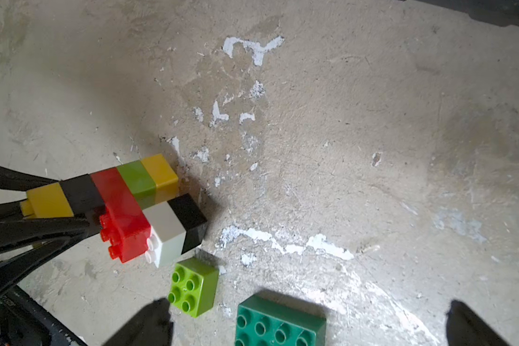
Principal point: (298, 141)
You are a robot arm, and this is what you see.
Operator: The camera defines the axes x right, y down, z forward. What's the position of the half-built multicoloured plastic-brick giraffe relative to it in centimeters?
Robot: (-11.2, 5.8, 23.8)
